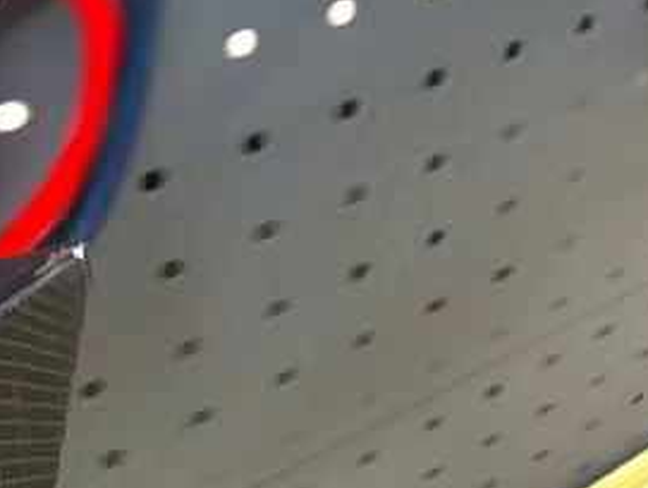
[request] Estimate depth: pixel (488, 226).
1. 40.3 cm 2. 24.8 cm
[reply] 2. 24.8 cm
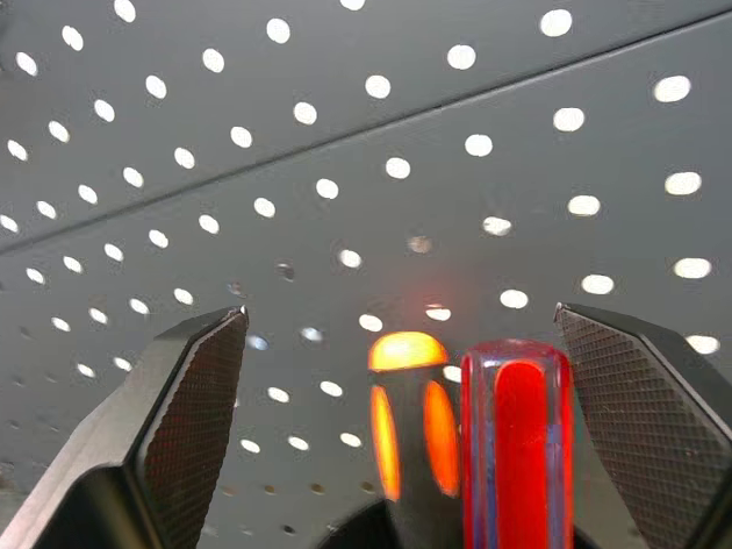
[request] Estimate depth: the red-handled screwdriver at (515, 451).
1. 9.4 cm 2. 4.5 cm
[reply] 1. 9.4 cm
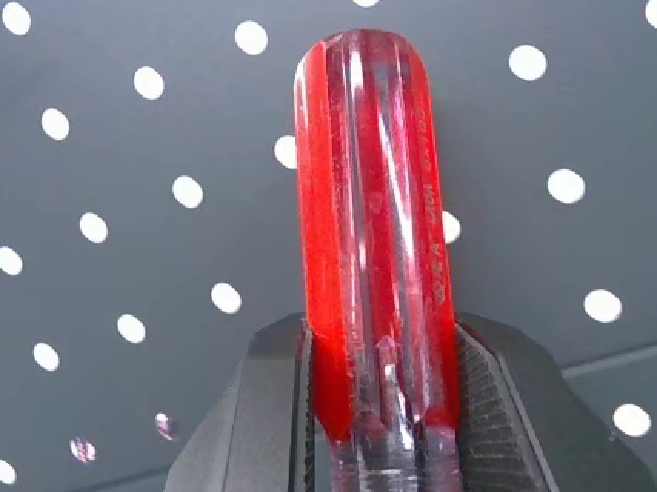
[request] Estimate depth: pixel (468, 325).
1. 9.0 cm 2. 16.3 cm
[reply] 1. 9.0 cm
